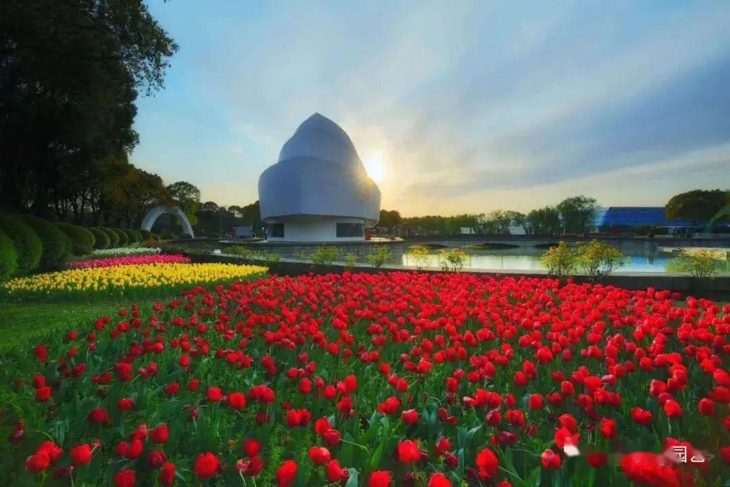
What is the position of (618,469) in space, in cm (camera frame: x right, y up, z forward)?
(120, -107, 210)

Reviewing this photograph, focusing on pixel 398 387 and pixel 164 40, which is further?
pixel 164 40

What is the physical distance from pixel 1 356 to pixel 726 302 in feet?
34.5

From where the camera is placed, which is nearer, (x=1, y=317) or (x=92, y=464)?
(x=92, y=464)

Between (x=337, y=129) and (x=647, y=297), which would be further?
(x=337, y=129)

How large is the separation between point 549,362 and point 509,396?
1.08 m

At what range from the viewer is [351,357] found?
408cm

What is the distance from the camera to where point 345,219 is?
152 ft

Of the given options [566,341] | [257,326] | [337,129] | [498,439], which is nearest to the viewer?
[498,439]

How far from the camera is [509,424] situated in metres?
2.50

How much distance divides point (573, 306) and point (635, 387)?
6.64 feet

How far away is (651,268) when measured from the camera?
53.8ft

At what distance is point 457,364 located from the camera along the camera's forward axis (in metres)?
3.67

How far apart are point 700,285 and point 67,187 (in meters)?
38.1

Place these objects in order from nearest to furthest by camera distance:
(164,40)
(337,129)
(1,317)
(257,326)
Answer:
(257,326), (1,317), (164,40), (337,129)

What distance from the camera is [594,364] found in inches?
142

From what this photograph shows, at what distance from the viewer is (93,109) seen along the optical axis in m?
20.1

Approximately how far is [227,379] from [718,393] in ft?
10.5

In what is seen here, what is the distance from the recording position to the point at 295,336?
407 centimetres

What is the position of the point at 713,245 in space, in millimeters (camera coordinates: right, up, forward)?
(34281, -166, 43781)

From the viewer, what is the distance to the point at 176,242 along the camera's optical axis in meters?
38.4

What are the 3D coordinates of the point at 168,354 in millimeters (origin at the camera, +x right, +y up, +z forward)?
(-1768, -1001, 4008)

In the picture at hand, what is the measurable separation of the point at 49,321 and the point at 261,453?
576 centimetres
